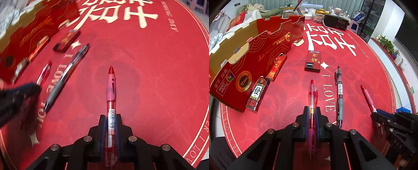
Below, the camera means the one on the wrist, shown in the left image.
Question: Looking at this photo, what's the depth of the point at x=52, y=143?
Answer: I'd estimate 12.3 centimeters.

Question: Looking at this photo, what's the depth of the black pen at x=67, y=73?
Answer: I'd estimate 16.4 centimeters.

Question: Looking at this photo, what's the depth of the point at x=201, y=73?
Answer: I'd estimate 13.2 centimeters.

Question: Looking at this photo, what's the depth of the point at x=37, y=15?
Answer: I'd estimate 17.9 centimeters.

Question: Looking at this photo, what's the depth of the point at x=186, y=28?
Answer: I'd estimate 19.5 centimeters.

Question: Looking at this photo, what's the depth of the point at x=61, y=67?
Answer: I'd estimate 18.4 centimeters.

